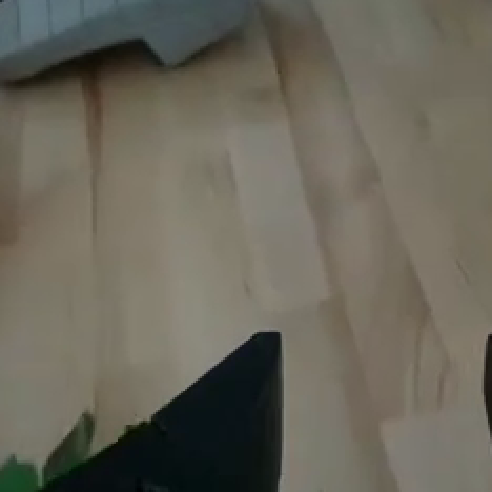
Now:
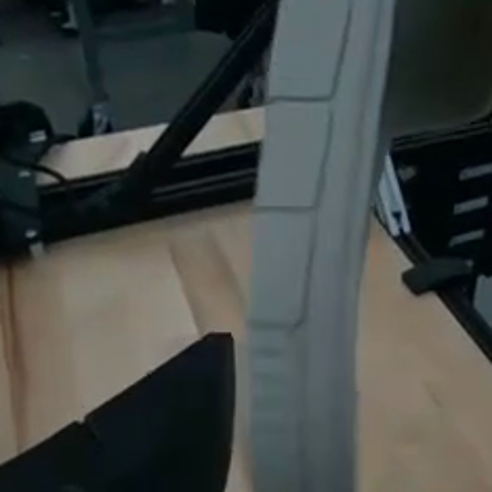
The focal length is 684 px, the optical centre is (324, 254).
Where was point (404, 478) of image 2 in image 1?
[484, 246]
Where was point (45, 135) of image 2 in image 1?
out of view
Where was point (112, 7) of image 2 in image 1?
out of view
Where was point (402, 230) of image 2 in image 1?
out of view
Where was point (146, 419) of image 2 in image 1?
on the gripper
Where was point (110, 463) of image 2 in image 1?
on the gripper
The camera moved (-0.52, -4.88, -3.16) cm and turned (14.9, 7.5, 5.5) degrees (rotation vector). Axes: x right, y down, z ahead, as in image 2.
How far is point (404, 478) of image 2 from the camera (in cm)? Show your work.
Same point in image 1: (484, 246)
Lens distortion: small
With the camera's turn undone = (484, 246) rotated by (-14.9, -7.5, -5.5) degrees = (402, 414)
Parallax in y = 414 - 478 = -64 px
Pixels from centre = 414 - 254 = 160 px
Depth = (focal length * move down - pixels from centre * move ahead) / parallax = (684 * (-4.88) - 160 * (-3.16)) / (-64) = (-3337.92 - (-505.6)) / (-64) = -2832.32 / (-64) = 44.3 cm
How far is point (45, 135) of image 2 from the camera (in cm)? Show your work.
Same point in image 1: out of view, so can't triangulate
Estimated depth ≈ 76.2 cm
